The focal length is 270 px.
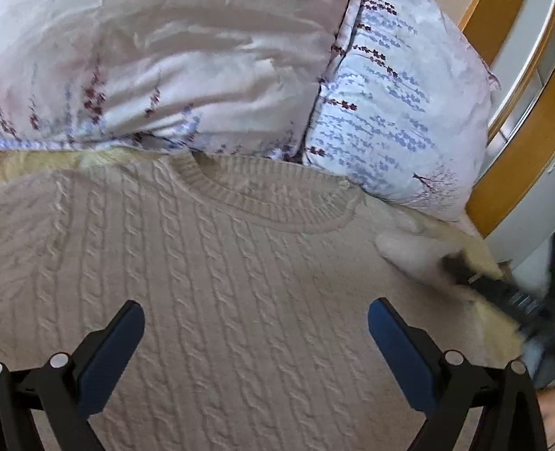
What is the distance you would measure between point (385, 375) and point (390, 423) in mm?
41

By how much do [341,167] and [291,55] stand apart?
14.2 centimetres

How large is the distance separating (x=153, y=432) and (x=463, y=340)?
0.33 m

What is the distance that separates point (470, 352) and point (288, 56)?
40.3 centimetres

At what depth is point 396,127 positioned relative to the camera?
12.25 inches

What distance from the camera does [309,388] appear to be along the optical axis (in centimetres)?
15.1

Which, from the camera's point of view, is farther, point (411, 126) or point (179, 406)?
point (411, 126)

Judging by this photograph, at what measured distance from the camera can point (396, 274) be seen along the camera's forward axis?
10.78 inches

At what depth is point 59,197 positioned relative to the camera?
0.16 meters

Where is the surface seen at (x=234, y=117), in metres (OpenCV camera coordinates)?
(-0.040, -0.104, 0.242)

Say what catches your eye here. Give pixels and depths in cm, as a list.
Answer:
- sweater (241,292): 18.3 cm
- pink floral pillow (136,46): 16.8 cm

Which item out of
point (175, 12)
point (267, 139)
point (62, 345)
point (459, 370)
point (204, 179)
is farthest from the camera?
point (267, 139)

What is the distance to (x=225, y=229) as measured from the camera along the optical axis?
217 millimetres

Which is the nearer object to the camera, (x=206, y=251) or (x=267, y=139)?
(x=206, y=251)

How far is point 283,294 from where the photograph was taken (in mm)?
198

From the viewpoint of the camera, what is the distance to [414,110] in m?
0.30

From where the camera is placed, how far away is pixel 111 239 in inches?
6.33

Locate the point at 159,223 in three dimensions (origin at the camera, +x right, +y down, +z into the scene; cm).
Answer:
(-8.9, -0.2, 19.1)
